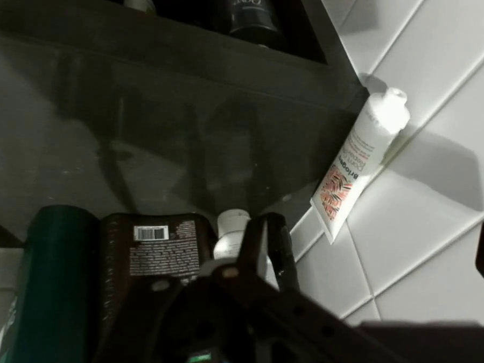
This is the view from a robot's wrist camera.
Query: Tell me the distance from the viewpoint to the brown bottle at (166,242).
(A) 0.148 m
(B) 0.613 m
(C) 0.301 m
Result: (C)
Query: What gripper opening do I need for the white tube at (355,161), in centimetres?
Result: 3.1 cm
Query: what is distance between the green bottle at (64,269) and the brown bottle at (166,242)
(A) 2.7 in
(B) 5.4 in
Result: (A)
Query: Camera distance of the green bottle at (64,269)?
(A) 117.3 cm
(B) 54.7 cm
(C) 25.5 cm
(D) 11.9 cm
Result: (C)
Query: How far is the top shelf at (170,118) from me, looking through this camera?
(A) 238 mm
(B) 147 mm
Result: (A)
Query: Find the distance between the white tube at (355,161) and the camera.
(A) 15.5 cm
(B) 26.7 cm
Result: (B)
